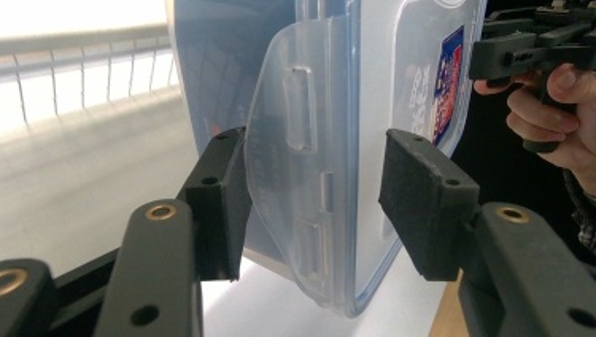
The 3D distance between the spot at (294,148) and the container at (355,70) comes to 3cm.
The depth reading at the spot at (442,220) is 8cm.
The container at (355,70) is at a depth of 10cm.
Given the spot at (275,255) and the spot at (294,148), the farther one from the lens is the spot at (275,255).
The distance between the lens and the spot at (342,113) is 10cm.
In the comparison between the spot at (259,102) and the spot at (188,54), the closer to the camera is the spot at (259,102).
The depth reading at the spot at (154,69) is 42cm.
